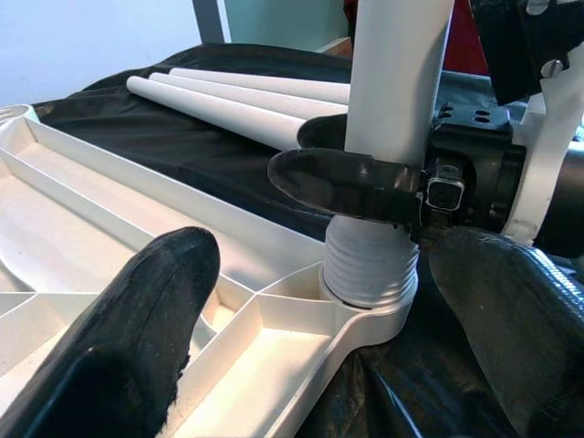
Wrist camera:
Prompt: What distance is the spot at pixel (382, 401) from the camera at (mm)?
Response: ~168mm

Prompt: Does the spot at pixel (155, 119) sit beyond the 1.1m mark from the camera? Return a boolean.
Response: false

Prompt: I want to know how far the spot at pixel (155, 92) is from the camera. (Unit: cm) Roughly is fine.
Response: ~47cm

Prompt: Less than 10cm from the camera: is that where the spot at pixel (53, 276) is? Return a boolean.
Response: false

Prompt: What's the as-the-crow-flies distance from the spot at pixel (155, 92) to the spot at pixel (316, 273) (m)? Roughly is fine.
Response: ~0.37m

